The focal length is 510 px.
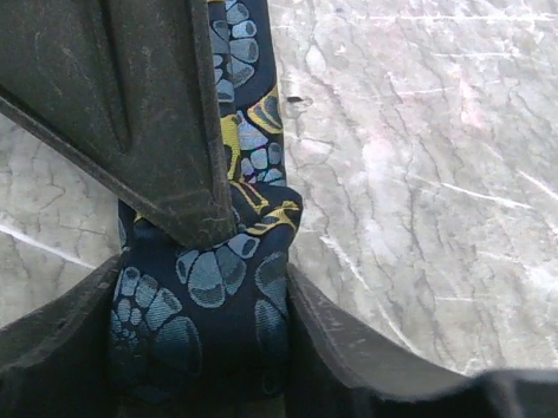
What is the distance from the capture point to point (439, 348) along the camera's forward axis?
0.155 m

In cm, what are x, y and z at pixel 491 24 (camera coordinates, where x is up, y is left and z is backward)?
(8.1, -9.2, -23.4)

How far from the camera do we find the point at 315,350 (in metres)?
0.088

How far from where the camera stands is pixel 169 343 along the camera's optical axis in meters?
0.111

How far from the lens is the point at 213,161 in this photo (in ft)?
0.361

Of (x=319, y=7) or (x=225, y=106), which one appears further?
(x=319, y=7)

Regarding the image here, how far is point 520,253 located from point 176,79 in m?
0.130

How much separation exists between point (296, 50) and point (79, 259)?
0.119m

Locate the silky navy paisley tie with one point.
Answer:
(247,104)

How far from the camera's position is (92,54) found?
10.3 centimetres

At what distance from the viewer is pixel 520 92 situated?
8.45 inches

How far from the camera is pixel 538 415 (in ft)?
0.112

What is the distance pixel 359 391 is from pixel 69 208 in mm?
126

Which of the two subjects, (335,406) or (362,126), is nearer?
(335,406)

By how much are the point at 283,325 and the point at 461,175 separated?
4.10 inches

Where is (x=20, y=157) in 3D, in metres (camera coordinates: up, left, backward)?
(0.017, 0.087, -0.165)

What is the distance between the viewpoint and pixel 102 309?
10.6 cm
